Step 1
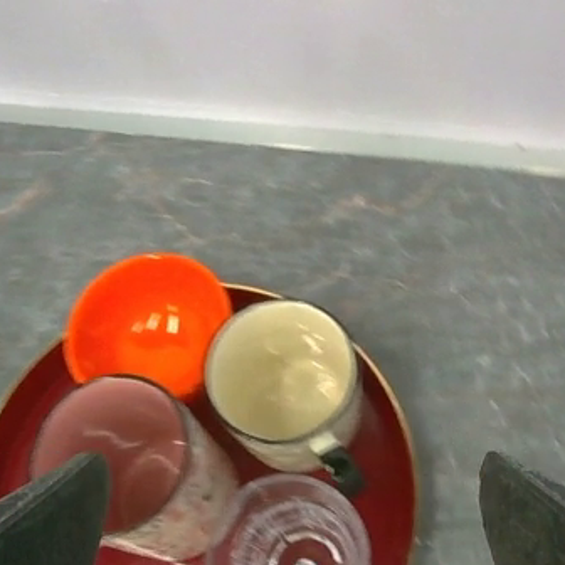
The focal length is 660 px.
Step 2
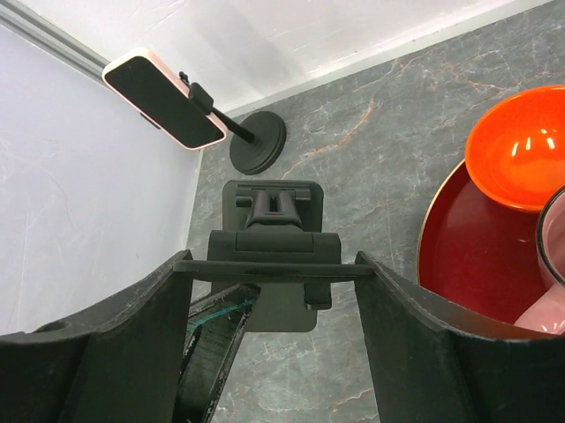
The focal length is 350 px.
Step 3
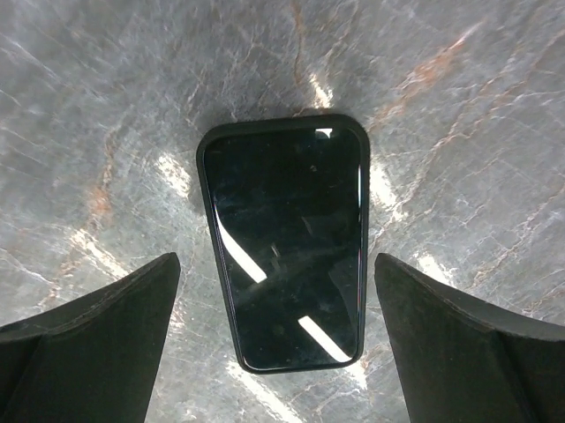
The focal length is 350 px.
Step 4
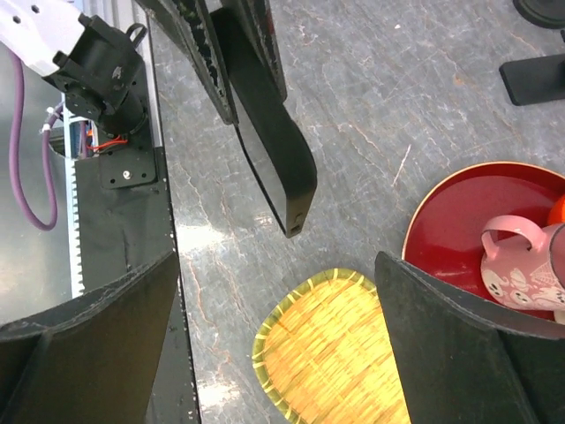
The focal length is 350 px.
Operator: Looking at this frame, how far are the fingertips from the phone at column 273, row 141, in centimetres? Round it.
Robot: I'd put it at 6 cm.
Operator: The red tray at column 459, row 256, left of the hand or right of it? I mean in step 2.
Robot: From what I can see, right.
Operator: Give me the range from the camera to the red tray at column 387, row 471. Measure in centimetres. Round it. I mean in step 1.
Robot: Approximately 42 cm.
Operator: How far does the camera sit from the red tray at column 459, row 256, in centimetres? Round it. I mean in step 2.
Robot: I'd estimate 34 cm.
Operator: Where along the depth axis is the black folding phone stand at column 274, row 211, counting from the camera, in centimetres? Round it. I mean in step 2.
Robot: Depth: 19 cm.
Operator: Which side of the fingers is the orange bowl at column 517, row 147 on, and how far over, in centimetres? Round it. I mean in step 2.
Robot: 22 cm right or so.
